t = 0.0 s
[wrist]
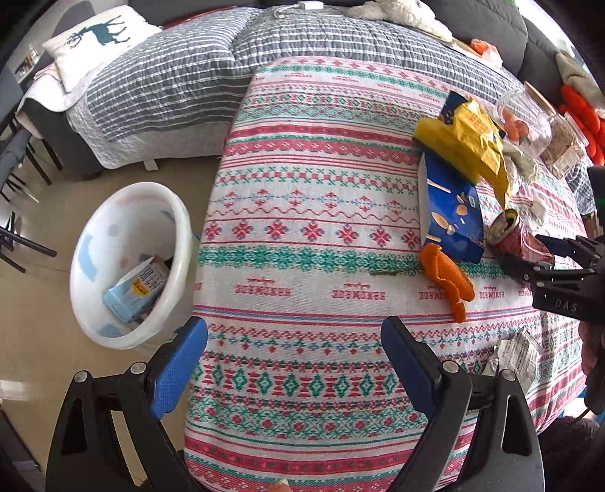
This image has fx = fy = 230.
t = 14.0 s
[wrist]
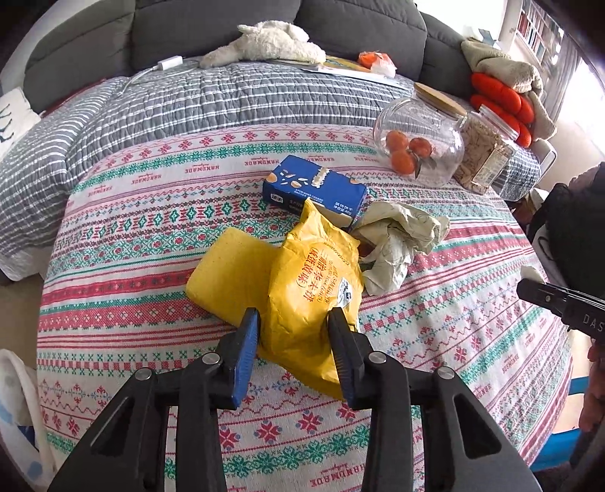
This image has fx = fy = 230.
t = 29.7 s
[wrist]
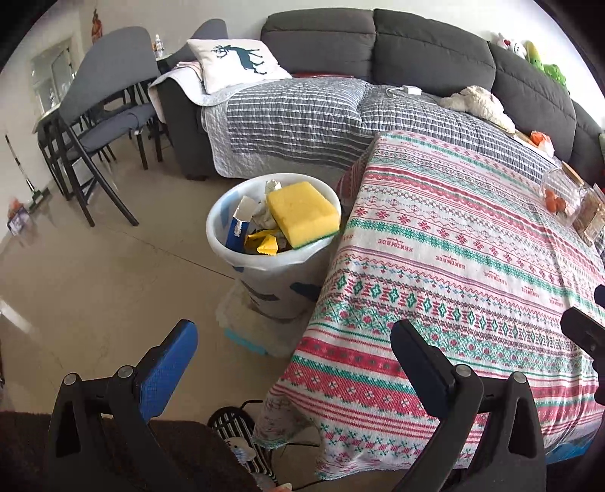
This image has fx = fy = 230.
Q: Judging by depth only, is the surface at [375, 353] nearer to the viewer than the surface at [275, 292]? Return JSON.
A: {"result": true}
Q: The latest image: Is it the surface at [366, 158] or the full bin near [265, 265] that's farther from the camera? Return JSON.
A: {"result": "surface at [366, 158]"}
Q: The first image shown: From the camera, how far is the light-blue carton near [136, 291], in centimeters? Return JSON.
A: {"result_cm": 25.9}
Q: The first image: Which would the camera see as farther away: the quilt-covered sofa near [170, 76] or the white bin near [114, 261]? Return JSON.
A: {"result": "quilt-covered sofa"}
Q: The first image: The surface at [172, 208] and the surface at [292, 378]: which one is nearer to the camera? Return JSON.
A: {"result": "surface at [292, 378]"}
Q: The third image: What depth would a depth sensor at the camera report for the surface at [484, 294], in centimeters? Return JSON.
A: {"result_cm": 19.4}
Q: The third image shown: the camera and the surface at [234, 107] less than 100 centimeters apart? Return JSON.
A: {"result": true}
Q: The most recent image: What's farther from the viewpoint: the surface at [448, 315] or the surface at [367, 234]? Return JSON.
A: {"result": "surface at [367, 234]"}
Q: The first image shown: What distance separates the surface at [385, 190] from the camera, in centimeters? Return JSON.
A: {"result_cm": 20.4}
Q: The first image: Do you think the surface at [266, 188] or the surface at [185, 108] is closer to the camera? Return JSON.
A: {"result": "surface at [266, 188]"}
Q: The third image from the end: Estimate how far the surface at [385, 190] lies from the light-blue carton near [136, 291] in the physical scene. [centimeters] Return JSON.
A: {"result_cm": 32.6}
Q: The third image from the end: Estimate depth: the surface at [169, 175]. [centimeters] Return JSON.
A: {"result_cm": 60.4}
